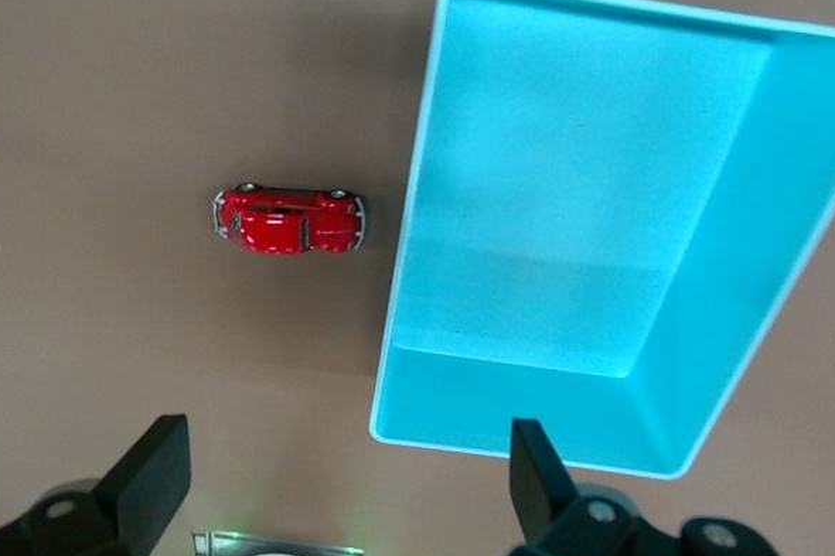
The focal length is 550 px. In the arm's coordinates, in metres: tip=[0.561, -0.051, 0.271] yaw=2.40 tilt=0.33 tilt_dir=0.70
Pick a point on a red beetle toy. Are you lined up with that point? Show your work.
Red beetle toy: at (290, 219)
Spot straight below the gripper: (388, 157)
Offset right in the image ≈ -0.070 m
Offset up in the image ≈ -0.036 m
Image right, in the arm's axes = (cos(yaw), sin(yaw)) = (cos(2.40), sin(2.40)) = (-0.737, 0.675)
Image up, in the arm's axes = (-sin(yaw), cos(yaw)) = (-0.675, -0.737)
Move = offset right * image right + offset up * image up = -0.070 * (-0.737, 0.675) + (-0.036) * (-0.675, -0.737) = (0.076, -0.021) m
Target = tip + move = (0.561, -0.051) + (0.076, -0.021) = (0.637, -0.072) m
Distance to move = sqrt(0.076^2 + (-0.021)^2) = 0.079 m
Lined up (within 0.02 m)? 0.079 >= 0.02, so no
